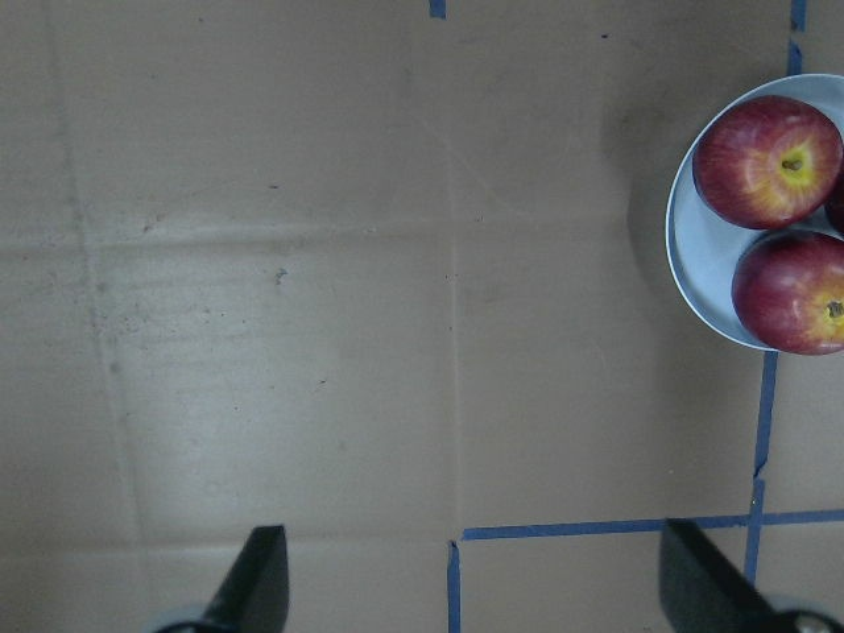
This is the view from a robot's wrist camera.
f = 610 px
Would shoving the plate at 704,244 rightward bring it closer to the middle of the picture? Answer: no
Which of the gripper's sides, left or right, faces the apple at 766,164 from the wrist camera's view? Answer: right
